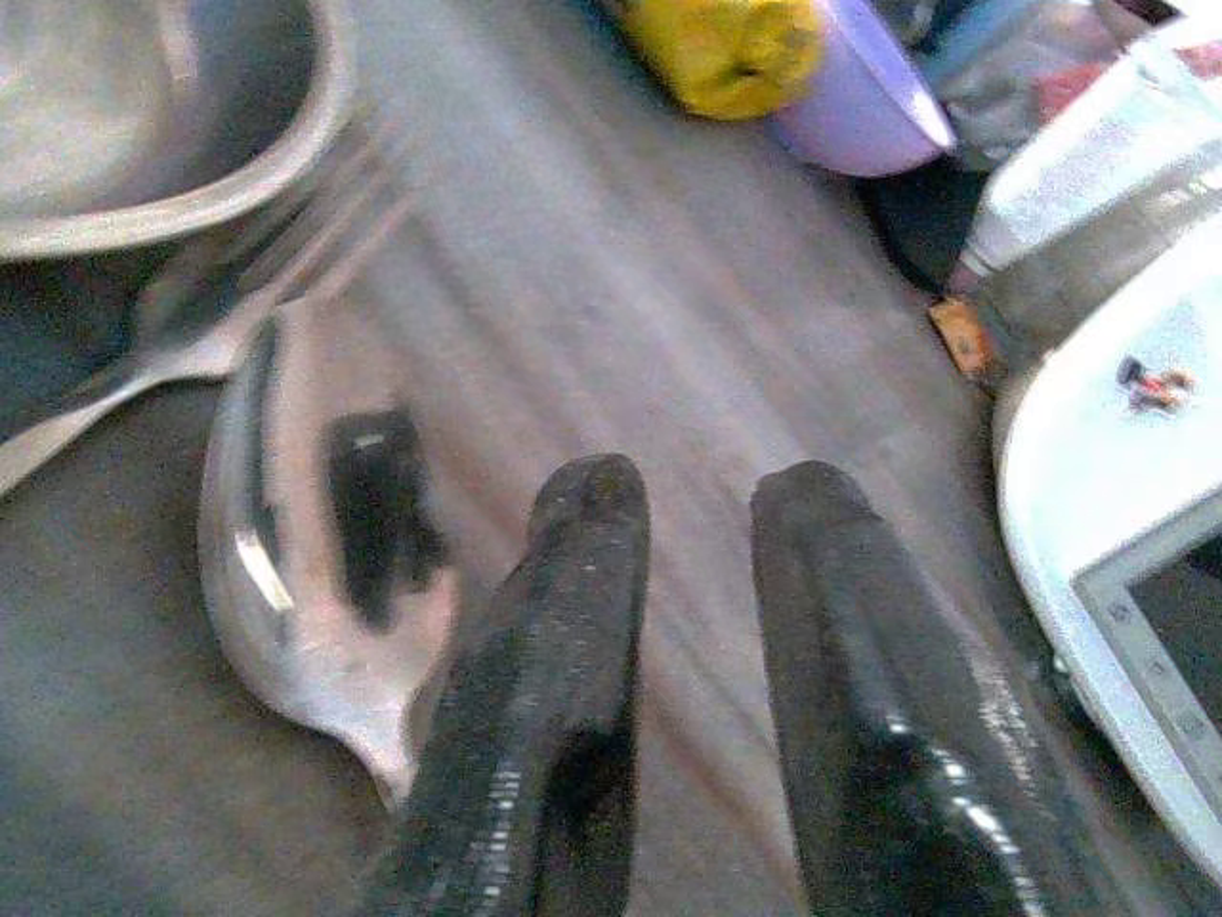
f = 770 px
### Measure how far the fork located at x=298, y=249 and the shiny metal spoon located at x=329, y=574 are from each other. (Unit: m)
Roughly 0.073 metres.

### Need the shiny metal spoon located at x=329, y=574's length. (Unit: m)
Roughly 0.077 metres.

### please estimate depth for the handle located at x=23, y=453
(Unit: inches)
Roughly 4.1 inches.

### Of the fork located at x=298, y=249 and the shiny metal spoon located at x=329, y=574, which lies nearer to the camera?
The shiny metal spoon.

